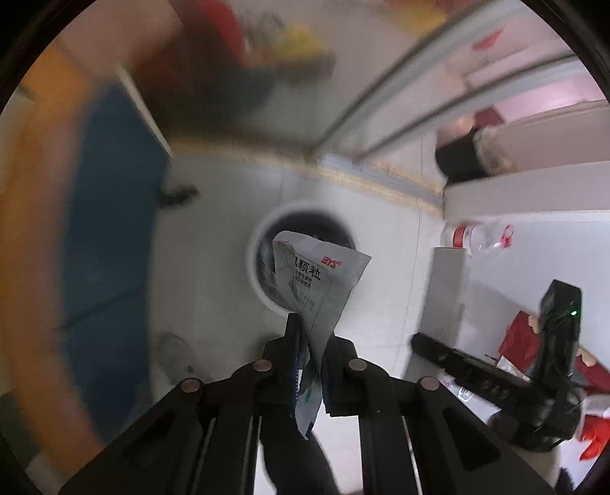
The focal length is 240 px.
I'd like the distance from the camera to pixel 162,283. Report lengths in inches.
23 inches.
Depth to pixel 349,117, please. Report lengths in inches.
17 inches.
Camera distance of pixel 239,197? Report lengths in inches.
26 inches.
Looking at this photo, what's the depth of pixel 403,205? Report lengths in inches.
33 inches.
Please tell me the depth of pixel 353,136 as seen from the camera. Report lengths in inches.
23 inches.
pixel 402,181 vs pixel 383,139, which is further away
Pixel 402,181.
